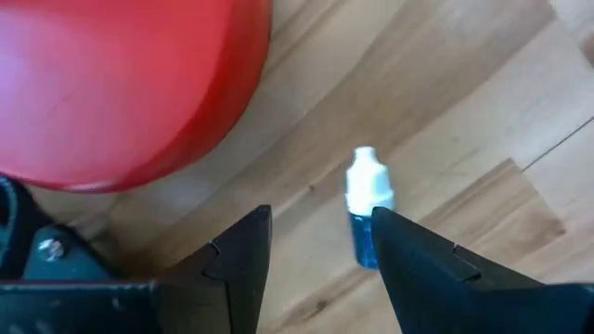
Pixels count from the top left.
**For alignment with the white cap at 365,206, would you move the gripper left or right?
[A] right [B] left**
[A]

